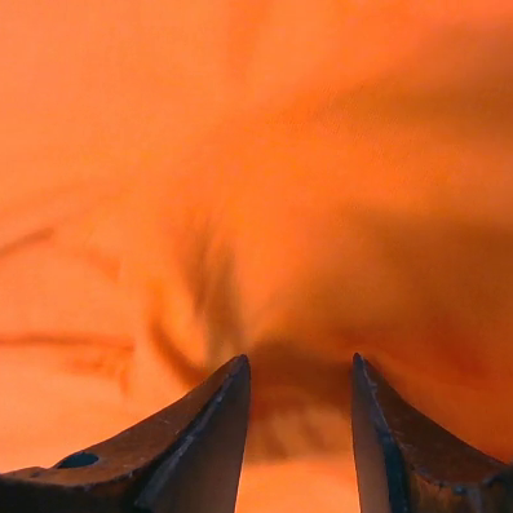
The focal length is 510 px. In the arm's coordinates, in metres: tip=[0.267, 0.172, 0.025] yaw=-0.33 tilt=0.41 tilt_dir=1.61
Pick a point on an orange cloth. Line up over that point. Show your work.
Orange cloth: pixel (465, 194)
Spot straight below the gripper: (303, 356)
Gap right in the image ≈ 0.042 m
Gap up in the image ≈ 0.053 m
Image right, in the arm's axes = (cos(yaw), sin(yaw)) = (cos(-0.33), sin(-0.33)) = (0.946, -0.324)
Image up, in the arm's axes = (-sin(yaw), cos(yaw)) = (0.324, 0.946)
Move = gap right × image right + gap up × image up = 0.042 × (0.946, -0.324) + 0.053 × (0.324, 0.946) = (0.057, 0.037) m
New position = tip + move = (0.267, 0.172) + (0.057, 0.037) = (0.324, 0.209) m
Distance to move = √(0.057² + 0.037²) = 0.068 m
Lined up already (within 0.02 m)? 0.068 ≥ 0.02, so no
